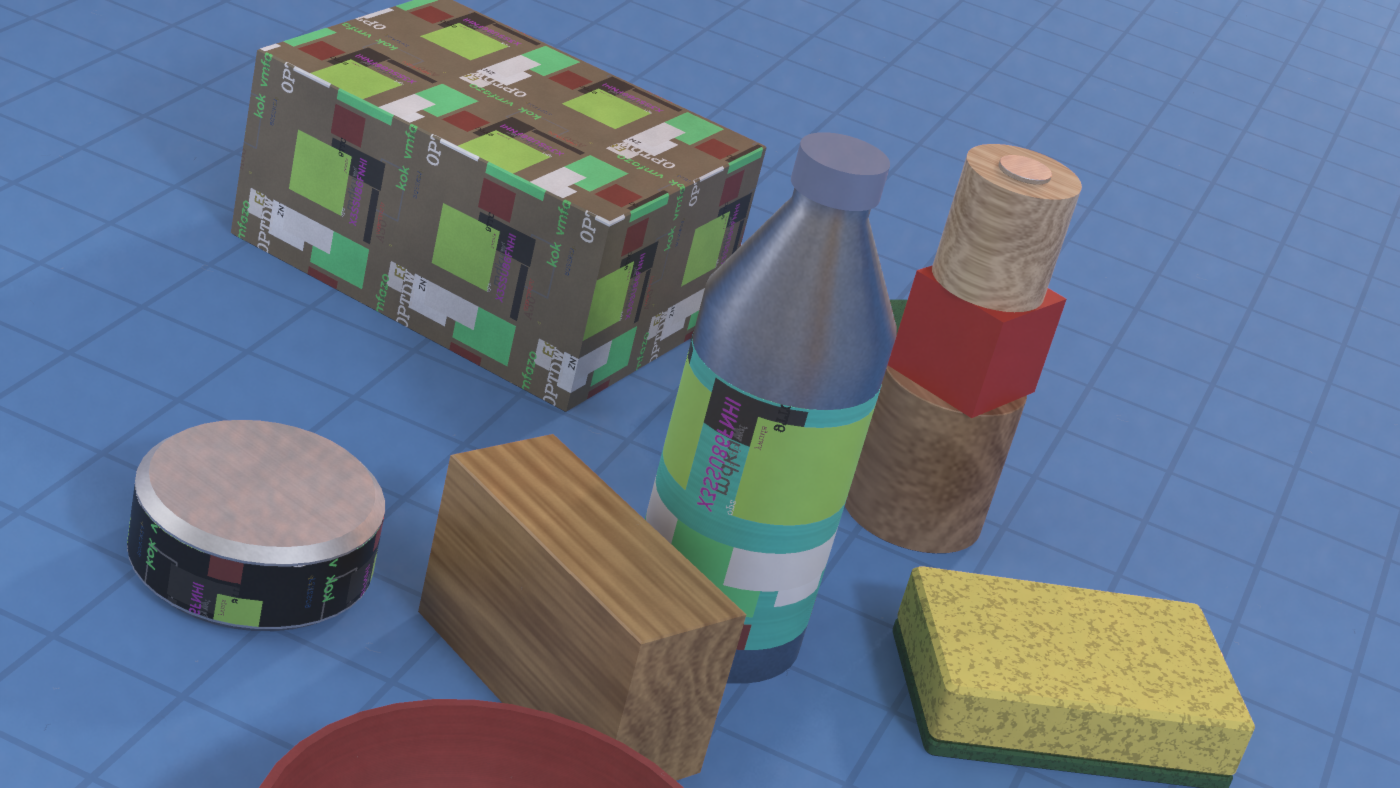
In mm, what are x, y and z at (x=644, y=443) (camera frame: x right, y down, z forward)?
(-22, 20, 960)

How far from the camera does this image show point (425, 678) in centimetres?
79.8

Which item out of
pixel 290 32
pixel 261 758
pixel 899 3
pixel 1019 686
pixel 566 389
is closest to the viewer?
pixel 261 758

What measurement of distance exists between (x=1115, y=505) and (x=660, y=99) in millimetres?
263

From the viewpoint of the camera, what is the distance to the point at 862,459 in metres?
0.94

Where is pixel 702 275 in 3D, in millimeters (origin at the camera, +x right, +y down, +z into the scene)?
(1, -51, 1024)

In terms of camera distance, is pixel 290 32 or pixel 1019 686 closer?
pixel 1019 686

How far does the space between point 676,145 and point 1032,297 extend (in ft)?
0.61

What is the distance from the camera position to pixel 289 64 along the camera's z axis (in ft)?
3.22

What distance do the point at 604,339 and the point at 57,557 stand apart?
0.825ft

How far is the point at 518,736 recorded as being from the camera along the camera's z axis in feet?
2.36

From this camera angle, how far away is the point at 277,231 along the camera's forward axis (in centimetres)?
101.6

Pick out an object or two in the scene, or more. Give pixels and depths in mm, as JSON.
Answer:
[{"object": "coin", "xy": [1025, 169], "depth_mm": 881}, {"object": "box", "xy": [491, 193], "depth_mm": 949}]

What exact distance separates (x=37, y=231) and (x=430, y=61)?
18.0 cm

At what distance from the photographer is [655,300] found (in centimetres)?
99.3

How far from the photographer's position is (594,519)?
2.562ft

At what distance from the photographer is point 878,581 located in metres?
0.91

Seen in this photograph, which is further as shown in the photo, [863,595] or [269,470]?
[863,595]
